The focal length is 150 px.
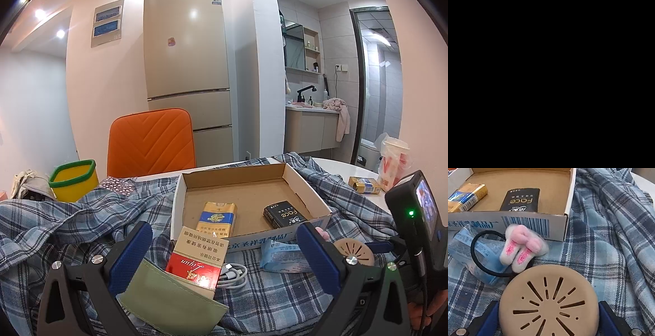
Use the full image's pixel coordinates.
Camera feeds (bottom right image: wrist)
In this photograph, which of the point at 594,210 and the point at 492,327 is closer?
the point at 492,327

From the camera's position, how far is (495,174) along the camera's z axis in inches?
10.17

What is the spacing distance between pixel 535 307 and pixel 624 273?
9.3 centimetres

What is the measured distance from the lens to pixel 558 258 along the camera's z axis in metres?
0.148

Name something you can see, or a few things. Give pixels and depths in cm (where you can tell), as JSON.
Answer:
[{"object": "disc", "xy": [549, 314], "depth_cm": 9.9}, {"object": "shirt", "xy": [615, 237], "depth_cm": 16.5}, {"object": "box", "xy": [525, 178], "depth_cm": 23.9}, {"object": "hair tie", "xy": [487, 255]}]

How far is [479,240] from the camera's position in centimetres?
11.9

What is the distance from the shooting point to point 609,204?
182mm

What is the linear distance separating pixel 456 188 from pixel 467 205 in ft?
0.356

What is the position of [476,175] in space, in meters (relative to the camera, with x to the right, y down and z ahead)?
(-0.171, -0.183, 0.268)

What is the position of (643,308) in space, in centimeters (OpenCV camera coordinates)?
(8.5, 4.9, 10.5)

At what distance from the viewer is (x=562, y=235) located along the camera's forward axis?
0.150m

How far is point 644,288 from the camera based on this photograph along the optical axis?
0.376 feet

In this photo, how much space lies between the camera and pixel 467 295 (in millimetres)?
122

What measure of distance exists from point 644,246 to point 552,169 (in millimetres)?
221

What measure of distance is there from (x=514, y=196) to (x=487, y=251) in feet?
0.311

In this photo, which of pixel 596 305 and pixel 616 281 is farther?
pixel 616 281

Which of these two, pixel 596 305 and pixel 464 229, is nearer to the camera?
pixel 596 305

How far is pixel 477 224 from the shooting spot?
15.2cm
